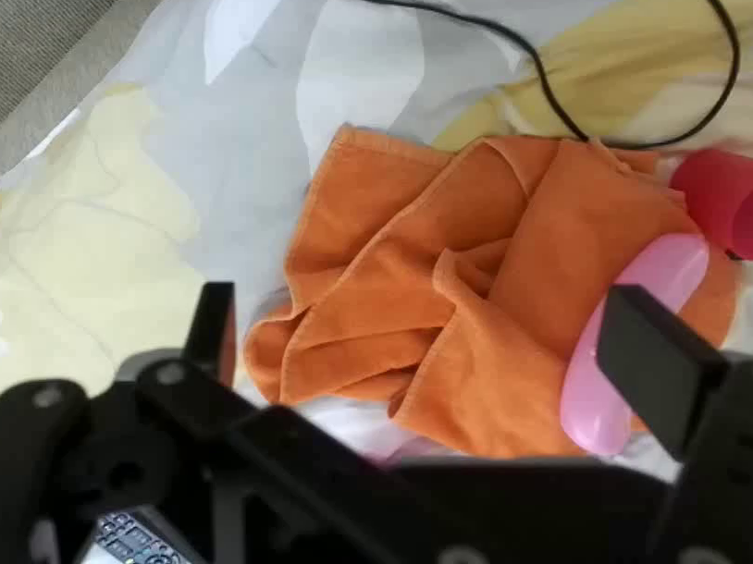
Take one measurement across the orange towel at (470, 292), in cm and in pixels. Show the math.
Actual size: about 27.8 cm
Opposite edges: (432, 438), (511, 137)
Apparent size = sqrt((511 - 432)^2 + (438 - 137)^2) = 311 px
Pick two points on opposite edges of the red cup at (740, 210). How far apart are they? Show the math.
Actual size: about 7.2 cm
Opposite edges: (731, 251), (752, 158)
Apparent size = sqrt((752 - 731)^2 + (251 - 158)^2) = 95 px
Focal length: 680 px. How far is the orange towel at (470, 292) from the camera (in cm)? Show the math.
Distance from the camera = focal length * actual size / apparent size = 680 * 27.8 / 311 = 60.8 cm
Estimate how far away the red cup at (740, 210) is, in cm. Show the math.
Distance from the camera = focal length * actual size / apparent size = 680 * 7.2 / 95 = 51.5 cm
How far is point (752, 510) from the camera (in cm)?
7.7
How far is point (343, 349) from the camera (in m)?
0.59
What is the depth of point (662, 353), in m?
0.13
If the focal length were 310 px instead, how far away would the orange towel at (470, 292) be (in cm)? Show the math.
Distance from the camera = focal length * actual size / apparent size = 310 * 27.8 / 311 = 27.7 cm
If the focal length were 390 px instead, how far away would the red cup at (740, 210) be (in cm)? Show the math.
Distance from the camera = focal length * actual size / apparent size = 390 * 7.2 / 95 = 29.6 cm
